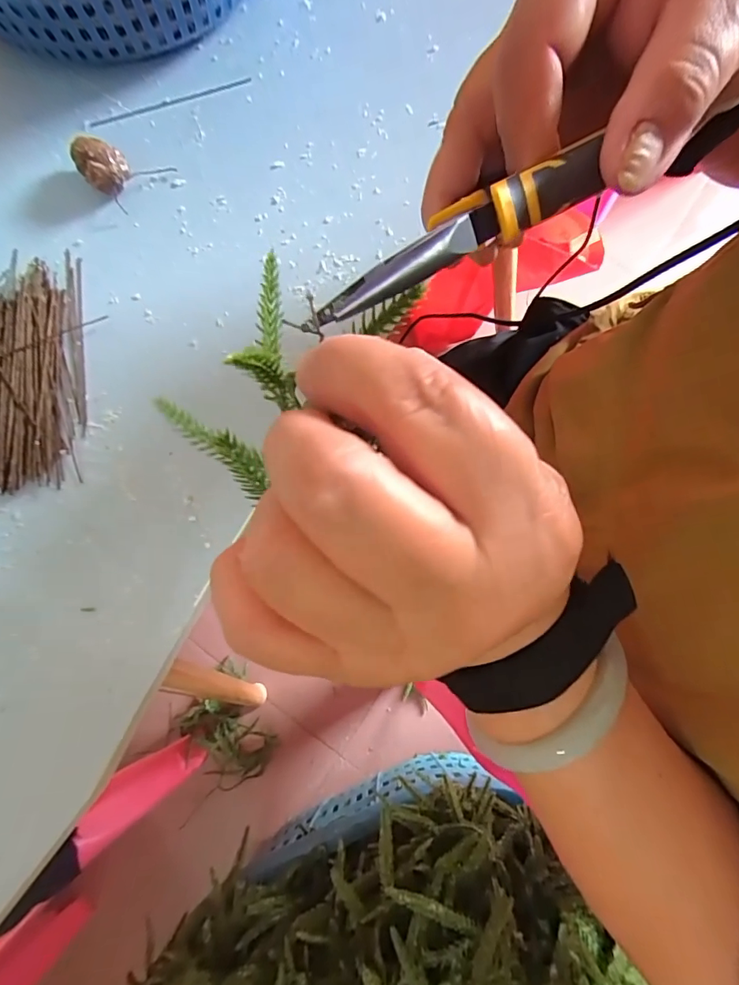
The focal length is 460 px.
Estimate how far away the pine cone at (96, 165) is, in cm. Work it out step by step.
Endpoints: (70, 144), (127, 181)
Actual span ≈ 3.8 cm
Apparent span = √((127 − 70)² + (181 − 144)²) = 68 px
Distance from the camera = focal length × actual span ÷ apparent span = 460 × 3.8 ÷ 68 = 25.7 cm
